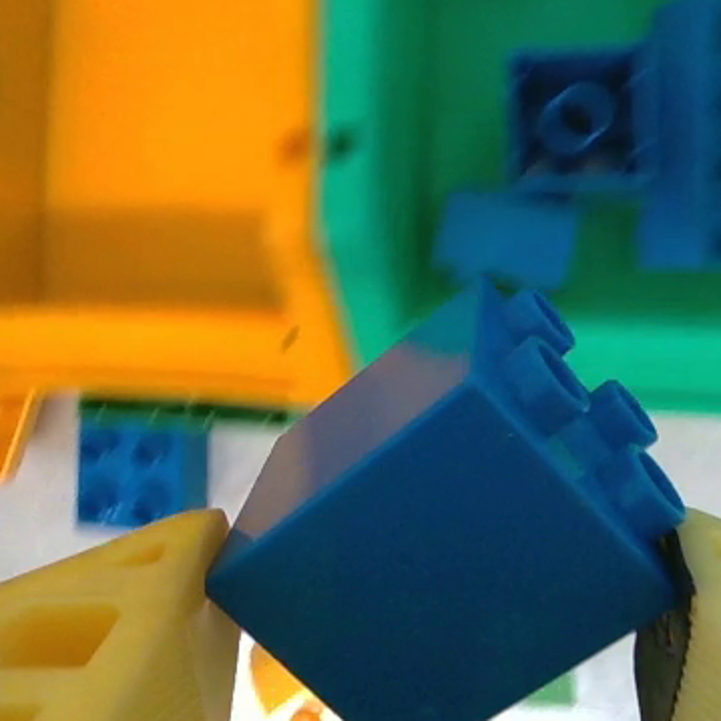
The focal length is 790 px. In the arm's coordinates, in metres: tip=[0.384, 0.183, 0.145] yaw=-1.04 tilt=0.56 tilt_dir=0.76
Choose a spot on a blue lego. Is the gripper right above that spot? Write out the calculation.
Blue lego: pixel (452, 549)
Where the gripper would land: (435, 557)
Offset right in the image ≈ 0.004 m
Offset up in the image ≈ 0.006 m
Image right, in the arm's axes = (cos(yaw), sin(yaw)) = (cos(-1.04), sin(-1.04)) = (0.506, -0.862)
Image up, in the arm's axes = (-sin(yaw), cos(yaw)) = (0.862, 0.506)
Move = offset right × image right + offset up × image up = 0.004 × (0.506, -0.862) + 0.006 × (0.862, 0.506) = (0.007, 0.000) m
Target = tip + move = (0.384, 0.183) + (0.007, 0.000) = (0.391, 0.183) m
Length of the move = √(0.007² + 0.000²) = 0.007 m
Lined up (within 0.02 m)? 0.007 < 0.02, so yes
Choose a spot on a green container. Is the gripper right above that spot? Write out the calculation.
Green container: pixel (392, 77)
Where the gripper would land: (435, 557)
Offset right in the image ≈ -0.016 m
Offset up in the image ≈ 0.079 m
Image right, in the arm's axes = (cos(yaw), sin(yaw)) = (cos(-1.04), sin(-1.04)) = (0.506, -0.862)
Image up, in the arm's axes = (-sin(yaw), cos(yaw)) = (0.862, 0.506)
Move = offset right × image right + offset up × image up = -0.016 × (0.506, -0.862) + 0.079 × (0.862, 0.506) = (0.060, 0.054) m
Target = tip + move = (0.384, 0.183) + (0.060, 0.054) = (0.444, 0.237) m
Length of the move = √(0.060² + 0.054²) = 0.081 m
Lined up (within 0.02 m)? 0.081 ≥ 0.02, so no
